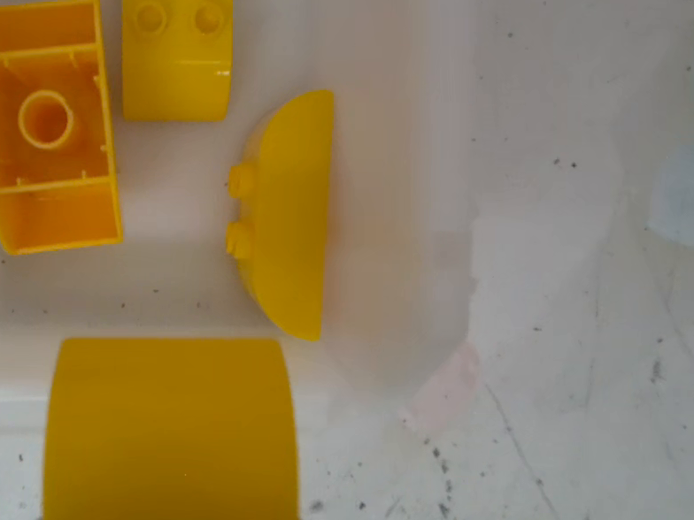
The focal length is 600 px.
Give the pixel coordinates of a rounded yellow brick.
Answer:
[166, 457]

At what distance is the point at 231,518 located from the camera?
7.7cm

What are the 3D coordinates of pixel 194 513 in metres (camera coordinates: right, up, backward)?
(-0.019, -0.030, -0.075)

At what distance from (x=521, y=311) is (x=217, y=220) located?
11.0cm

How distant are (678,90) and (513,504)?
5.64 inches

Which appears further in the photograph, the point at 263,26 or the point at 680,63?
the point at 680,63

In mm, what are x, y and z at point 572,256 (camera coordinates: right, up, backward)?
(71, 3, -233)

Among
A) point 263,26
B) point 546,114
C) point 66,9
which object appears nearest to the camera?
point 66,9

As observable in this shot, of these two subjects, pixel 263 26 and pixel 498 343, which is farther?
pixel 498 343

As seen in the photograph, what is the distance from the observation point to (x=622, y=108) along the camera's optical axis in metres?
0.232

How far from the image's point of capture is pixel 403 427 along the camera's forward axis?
22.5cm

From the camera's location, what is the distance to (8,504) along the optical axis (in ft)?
0.603

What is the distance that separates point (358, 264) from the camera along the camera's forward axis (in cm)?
15.4

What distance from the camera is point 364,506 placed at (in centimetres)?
22.4

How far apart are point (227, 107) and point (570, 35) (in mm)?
118

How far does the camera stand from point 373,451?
22.3 cm

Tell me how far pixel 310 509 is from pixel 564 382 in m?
0.098

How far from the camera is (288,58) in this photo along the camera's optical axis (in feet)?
0.613
